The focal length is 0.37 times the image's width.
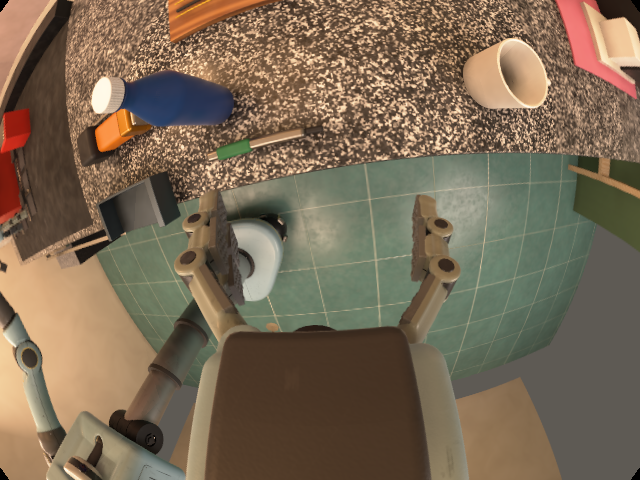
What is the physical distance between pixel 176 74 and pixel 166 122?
0.175ft

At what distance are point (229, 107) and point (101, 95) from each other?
0.205 meters

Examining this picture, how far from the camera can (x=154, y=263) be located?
5.192ft

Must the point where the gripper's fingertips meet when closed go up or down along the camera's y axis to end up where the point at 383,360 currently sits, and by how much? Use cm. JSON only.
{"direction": "down", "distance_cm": 3.6}

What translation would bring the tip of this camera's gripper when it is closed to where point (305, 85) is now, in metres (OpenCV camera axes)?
(-0.021, -0.203, 0.143)

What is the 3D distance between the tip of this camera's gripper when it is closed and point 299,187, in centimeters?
115.4

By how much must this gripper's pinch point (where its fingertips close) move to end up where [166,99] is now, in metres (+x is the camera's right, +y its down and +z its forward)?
(-0.150, -0.119, 0.023)

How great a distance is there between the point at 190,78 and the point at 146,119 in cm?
6.8

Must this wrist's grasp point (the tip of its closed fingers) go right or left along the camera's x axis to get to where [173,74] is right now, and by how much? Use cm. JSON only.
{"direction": "left", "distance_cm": 15.0}

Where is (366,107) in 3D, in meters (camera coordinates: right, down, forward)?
(0.066, -0.189, 0.296)

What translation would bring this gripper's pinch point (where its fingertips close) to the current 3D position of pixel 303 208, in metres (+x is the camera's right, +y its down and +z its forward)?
(-0.093, -0.158, 1.167)

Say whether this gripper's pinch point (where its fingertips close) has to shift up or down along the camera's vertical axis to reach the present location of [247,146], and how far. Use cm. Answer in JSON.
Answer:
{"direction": "up", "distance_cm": 11.7}

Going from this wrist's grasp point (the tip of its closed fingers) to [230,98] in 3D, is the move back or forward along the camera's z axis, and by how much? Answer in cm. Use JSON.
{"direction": "forward", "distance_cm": 14.1}

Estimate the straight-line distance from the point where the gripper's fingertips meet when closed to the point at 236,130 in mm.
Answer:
265

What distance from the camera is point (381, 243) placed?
1.367 meters

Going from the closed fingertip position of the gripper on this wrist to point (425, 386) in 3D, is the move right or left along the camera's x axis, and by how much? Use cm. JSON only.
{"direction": "right", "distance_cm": 2.4}

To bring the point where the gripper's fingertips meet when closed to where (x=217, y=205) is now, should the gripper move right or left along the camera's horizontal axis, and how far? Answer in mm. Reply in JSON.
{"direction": "left", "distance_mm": 55}

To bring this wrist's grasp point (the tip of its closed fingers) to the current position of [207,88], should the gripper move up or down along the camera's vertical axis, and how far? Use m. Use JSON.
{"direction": "up", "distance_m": 0.166}

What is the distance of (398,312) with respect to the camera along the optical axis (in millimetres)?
1587

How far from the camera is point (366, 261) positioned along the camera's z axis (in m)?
1.426
